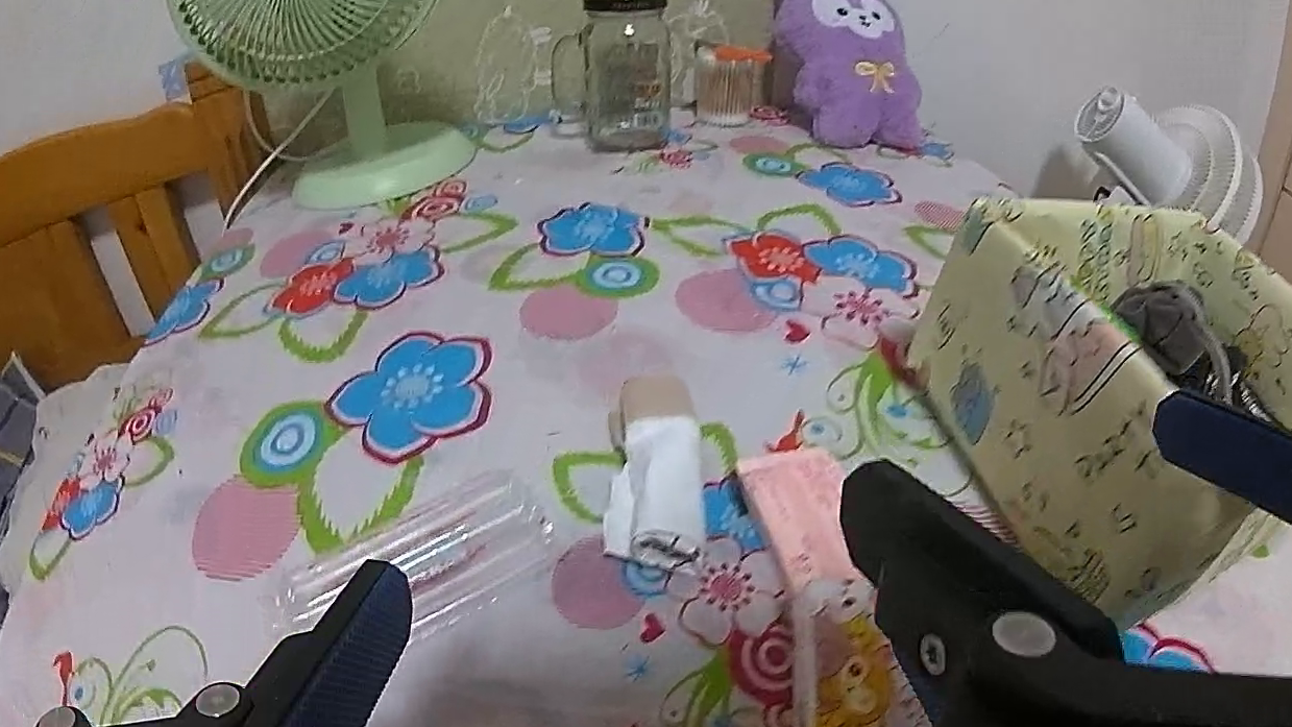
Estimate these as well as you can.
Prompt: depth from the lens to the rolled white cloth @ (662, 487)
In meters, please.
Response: 0.221 m

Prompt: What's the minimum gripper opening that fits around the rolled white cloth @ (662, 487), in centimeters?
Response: 3.3 cm

